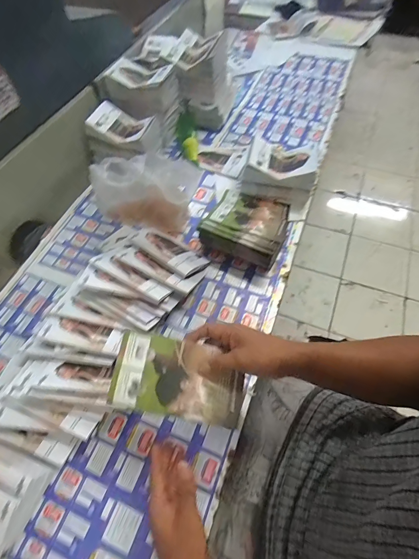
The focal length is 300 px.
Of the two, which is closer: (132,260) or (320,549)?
(320,549)

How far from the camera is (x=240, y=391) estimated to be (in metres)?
0.414

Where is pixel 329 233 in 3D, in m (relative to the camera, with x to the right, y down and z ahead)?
(0.636, -0.241, 1.593)

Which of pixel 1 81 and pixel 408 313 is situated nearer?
pixel 1 81

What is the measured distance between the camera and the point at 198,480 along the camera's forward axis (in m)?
0.484

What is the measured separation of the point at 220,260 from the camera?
717 mm

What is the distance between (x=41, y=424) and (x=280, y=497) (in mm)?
394

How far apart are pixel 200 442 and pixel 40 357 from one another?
1.074ft

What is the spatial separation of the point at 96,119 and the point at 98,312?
0.567 m

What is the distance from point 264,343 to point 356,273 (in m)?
1.290

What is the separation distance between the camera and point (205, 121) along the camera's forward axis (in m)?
1.003

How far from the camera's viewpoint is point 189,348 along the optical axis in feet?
1.387

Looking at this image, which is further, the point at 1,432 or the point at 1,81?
the point at 1,81

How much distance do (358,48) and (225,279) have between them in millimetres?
1303

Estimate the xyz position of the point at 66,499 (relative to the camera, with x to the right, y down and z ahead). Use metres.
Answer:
(-0.227, 0.348, 0.477)

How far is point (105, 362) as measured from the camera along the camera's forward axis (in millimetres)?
553

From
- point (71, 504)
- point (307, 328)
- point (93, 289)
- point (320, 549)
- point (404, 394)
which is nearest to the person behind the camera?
point (320, 549)

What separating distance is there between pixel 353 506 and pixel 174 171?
1.960 feet

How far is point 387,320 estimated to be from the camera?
1.366 meters

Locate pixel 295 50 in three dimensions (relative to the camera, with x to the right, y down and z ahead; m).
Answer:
(0.385, -1.021, 1.345)

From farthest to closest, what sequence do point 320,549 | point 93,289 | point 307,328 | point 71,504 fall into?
point 307,328
point 93,289
point 71,504
point 320,549

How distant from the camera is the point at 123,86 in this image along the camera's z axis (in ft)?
2.761

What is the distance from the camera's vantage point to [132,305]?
1.947 feet
